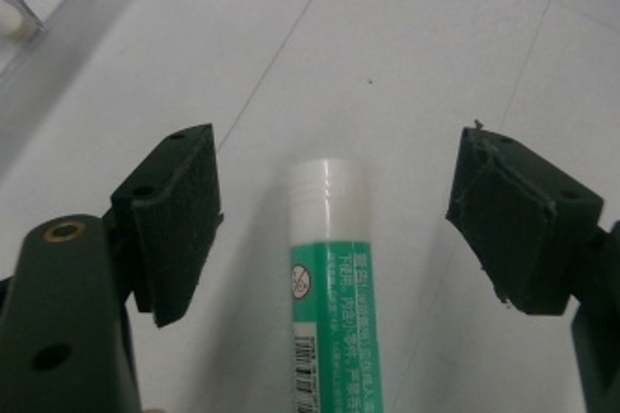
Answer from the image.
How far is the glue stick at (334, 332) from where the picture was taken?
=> About 110 millimeters
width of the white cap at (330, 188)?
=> About 24 millimeters
